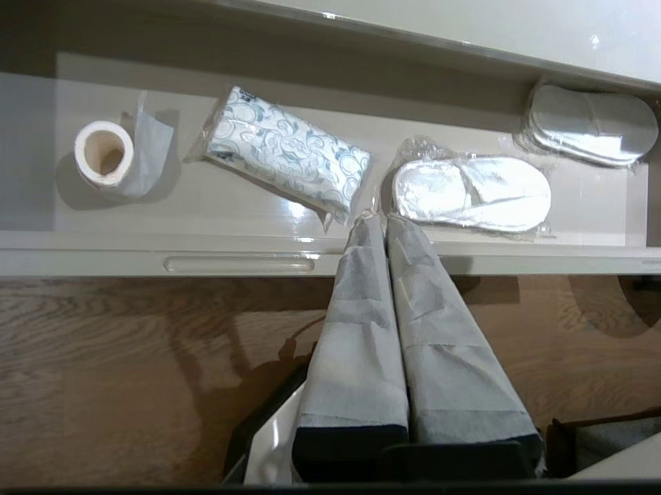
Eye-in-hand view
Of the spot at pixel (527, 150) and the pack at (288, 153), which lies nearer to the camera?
pack at (288, 153)

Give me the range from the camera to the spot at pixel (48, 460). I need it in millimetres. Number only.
861

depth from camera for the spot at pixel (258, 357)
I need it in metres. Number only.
0.989

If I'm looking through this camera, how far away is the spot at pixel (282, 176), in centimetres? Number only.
55.3

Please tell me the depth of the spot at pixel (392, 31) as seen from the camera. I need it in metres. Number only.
0.425

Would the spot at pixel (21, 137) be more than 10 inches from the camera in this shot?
Yes.

